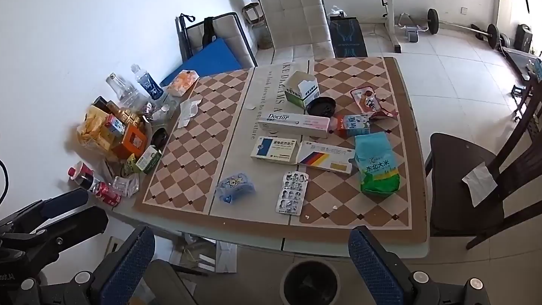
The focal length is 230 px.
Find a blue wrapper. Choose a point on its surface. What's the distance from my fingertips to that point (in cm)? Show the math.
Where the fingertips would meet: pixel (254, 224), depth ≈ 12.9 cm
Blue wrapper: pixel (235, 186), depth ≈ 57.9 cm
Forward = object depth - fingertip depth = 57.9 - 12.9 = 45.0 cm
Right of the fingertips ≈ -4.3 cm
Down from the fingertips ≈ 2.8 cm
Total distance = √(forward² + right² + down²) = √(45.0² + (-4.3)² + 2.8²) = 45.3 cm
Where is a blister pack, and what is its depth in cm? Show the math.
Position in the image: (292, 193)
Opposite edges: (280, 190), (304, 196)
Apparent span = √((304 - 280)² + (196 - 190)²) = 25 px
Physical span ≈ 6.1 cm
Depth = focal length · physical span / apparent span = 230 · 6.1 / 25 = 56.1 cm
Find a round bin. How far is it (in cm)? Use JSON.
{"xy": [310, 286], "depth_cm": 92.4}
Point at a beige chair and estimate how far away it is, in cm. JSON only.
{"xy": [298, 18], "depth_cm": 124.9}
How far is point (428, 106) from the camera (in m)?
1.286
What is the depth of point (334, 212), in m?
0.486
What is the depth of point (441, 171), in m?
0.675
